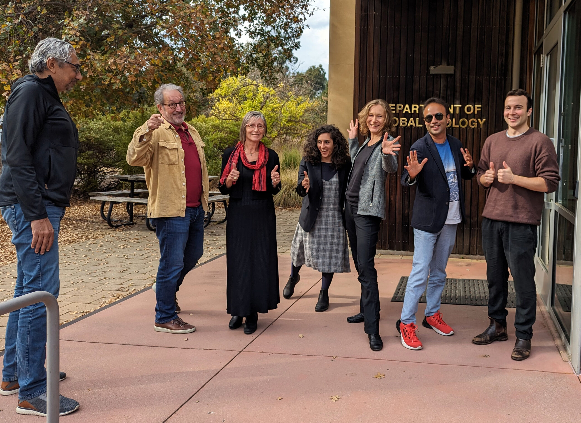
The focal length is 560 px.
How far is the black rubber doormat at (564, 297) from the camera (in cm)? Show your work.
Opposite edges: (564, 284), (563, 311)
Real size ≈ 20.6 cm
Size in the image = √((564 - 563)² + (311 - 284)²) = 27 px
Distance from the camera = focal length × real size / size in the image = 560 × 20.6 / 27 = 427.3 cm
